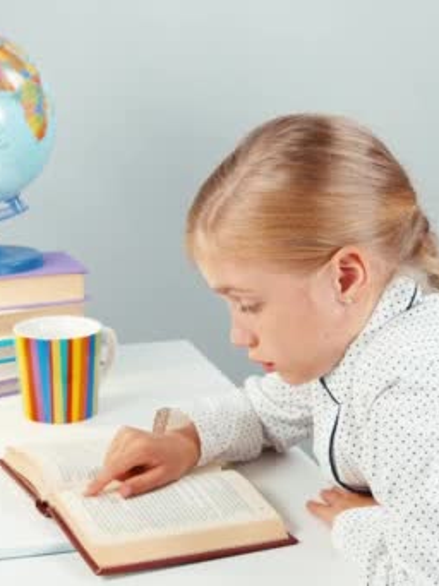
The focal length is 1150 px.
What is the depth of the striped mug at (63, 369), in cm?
125.8
